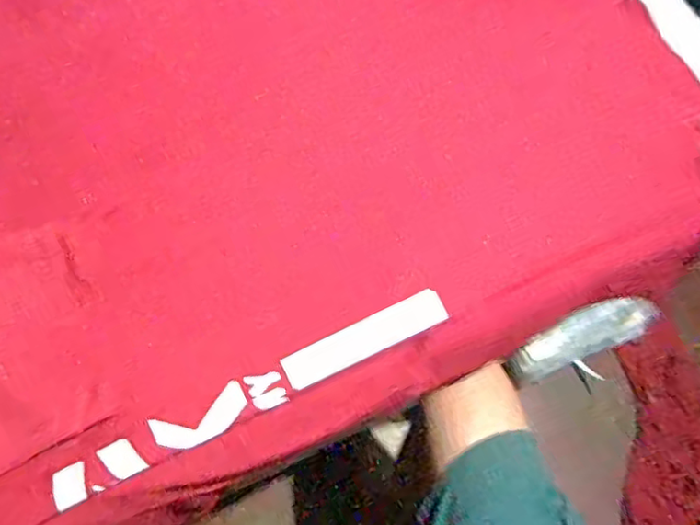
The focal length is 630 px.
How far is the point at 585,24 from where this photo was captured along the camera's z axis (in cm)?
61.6

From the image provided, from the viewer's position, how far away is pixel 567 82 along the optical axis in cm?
65.1

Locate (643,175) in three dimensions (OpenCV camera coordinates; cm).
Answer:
(28.0, -8.3, 62.5)

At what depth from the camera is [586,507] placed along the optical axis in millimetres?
1218

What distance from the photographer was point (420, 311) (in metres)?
0.487

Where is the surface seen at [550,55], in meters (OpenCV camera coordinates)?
(0.199, -0.206, 0.652)

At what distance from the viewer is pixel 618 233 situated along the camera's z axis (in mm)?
680

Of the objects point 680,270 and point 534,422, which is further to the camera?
point 534,422

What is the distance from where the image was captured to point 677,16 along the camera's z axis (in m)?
0.643

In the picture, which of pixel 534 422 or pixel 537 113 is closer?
pixel 537 113

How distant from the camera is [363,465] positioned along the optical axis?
68.9 cm

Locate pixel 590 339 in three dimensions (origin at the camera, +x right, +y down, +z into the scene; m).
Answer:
(0.443, 0.145, 1.189)

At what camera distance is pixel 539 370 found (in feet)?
3.850

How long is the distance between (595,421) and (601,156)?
714 millimetres

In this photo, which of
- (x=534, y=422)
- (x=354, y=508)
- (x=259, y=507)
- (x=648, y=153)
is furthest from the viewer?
(x=534, y=422)

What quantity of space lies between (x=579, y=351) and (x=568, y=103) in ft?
2.203

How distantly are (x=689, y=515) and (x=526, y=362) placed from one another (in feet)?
1.285

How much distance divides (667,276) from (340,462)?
15.54 inches

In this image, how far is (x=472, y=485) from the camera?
2.124 feet

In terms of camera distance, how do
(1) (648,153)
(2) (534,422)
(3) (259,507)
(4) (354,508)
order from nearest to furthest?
(1) (648,153)
(4) (354,508)
(3) (259,507)
(2) (534,422)

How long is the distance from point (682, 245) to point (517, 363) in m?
0.561

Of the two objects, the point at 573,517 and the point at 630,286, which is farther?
the point at 630,286

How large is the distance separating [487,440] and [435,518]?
9.8 centimetres
